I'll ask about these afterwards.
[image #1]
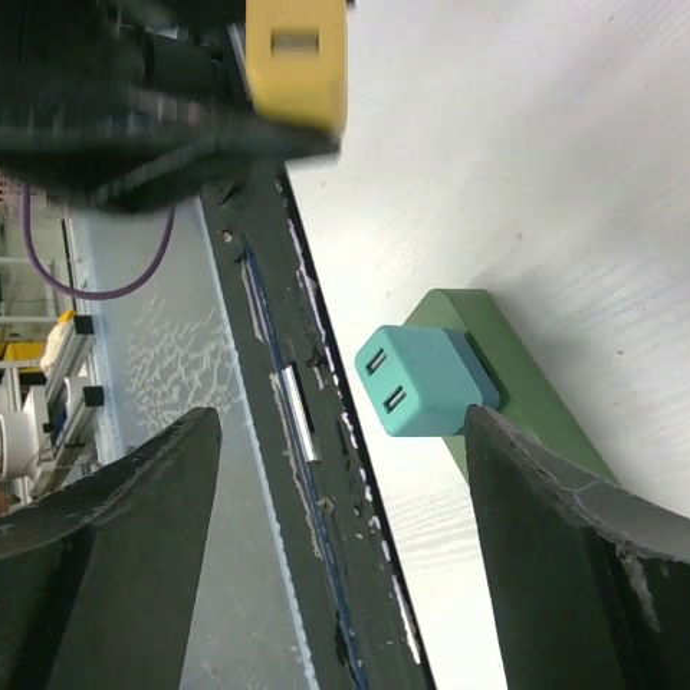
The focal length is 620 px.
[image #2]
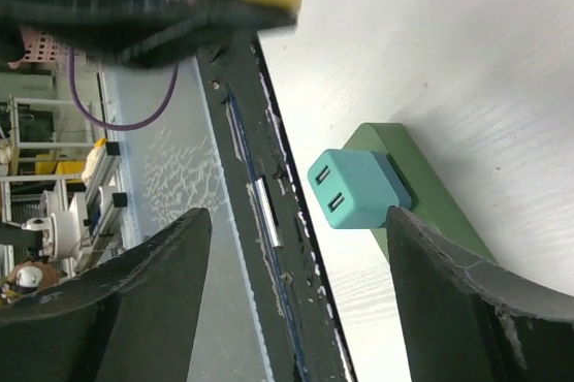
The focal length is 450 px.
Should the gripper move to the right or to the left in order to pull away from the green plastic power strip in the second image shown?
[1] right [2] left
2
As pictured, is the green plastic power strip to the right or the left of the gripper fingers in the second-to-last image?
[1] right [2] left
1
